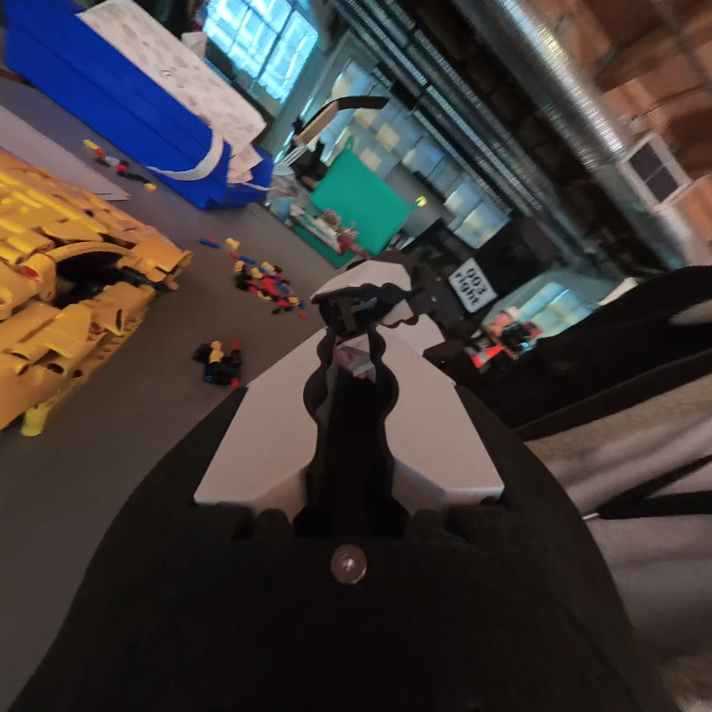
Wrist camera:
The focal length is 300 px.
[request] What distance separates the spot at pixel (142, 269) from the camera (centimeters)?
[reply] ~19.5 cm
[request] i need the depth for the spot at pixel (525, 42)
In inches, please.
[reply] ~101.5 in
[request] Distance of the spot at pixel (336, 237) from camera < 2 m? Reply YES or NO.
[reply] YES
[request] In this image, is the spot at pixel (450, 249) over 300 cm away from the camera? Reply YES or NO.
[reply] NO
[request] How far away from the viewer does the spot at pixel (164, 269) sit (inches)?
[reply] ~8.0 in
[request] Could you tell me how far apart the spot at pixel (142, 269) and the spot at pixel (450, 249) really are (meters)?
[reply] ~1.303 m
